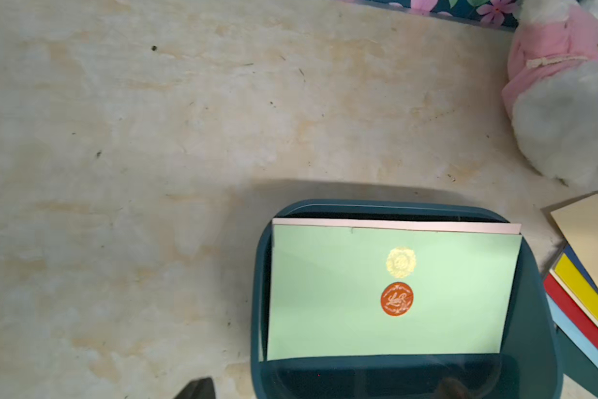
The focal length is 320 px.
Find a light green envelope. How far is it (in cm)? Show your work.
Location: (330, 275)
Endpoints: (391, 354), (396, 230)
Span in the image = sqrt((396 - 391)^2 + (354 - 230)^2) = 124 px
Physical span ≈ 10.2 cm
Distance = focal length * physical span / span in the image = 320 * 10.2 / 124 = 26.3 cm
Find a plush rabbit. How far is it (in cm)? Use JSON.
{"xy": [572, 99], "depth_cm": 34.0}
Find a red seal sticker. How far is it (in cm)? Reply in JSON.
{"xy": [397, 293], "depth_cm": 26.7}
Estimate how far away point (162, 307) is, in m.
0.278
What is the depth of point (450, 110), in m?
0.432
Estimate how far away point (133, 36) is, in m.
0.384
